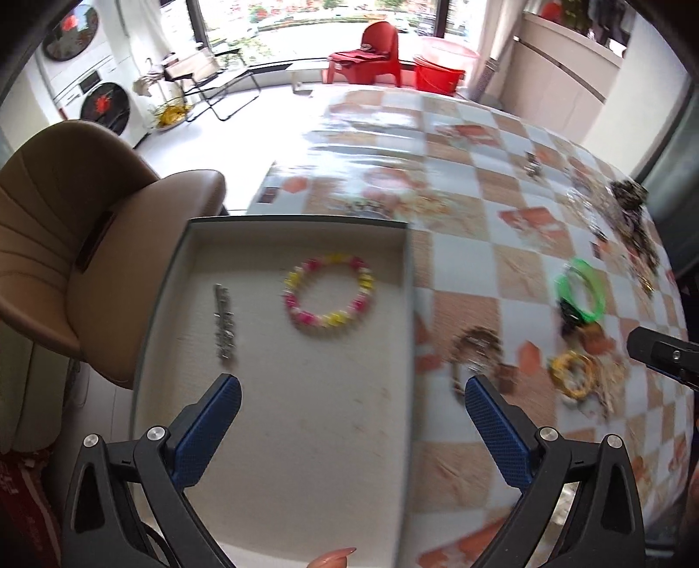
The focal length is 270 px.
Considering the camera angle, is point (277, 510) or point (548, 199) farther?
point (548, 199)

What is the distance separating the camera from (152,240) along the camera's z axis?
41.2cm

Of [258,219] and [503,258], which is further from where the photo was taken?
[503,258]

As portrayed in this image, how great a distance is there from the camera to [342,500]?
0.158 m

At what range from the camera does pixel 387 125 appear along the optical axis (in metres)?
0.334

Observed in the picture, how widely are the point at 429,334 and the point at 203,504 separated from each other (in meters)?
0.243

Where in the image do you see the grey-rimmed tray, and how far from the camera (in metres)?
(184, 262), 0.219 metres

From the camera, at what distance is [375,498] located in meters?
0.158

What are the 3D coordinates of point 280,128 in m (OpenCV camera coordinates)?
(-0.403, -0.954, 1.259)

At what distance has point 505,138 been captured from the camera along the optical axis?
1.090 feet

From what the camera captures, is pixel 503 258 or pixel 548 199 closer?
pixel 503 258

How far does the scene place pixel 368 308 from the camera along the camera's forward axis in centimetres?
21.8

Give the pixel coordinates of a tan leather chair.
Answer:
[66,244]

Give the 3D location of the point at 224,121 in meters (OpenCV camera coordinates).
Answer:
(-0.843, -1.167, 1.351)

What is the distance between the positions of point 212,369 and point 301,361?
0.252ft

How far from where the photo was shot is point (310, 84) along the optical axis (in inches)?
58.76

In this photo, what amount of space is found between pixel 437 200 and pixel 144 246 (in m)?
0.517

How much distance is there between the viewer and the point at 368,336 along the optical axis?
0.686ft

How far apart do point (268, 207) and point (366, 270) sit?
137 mm
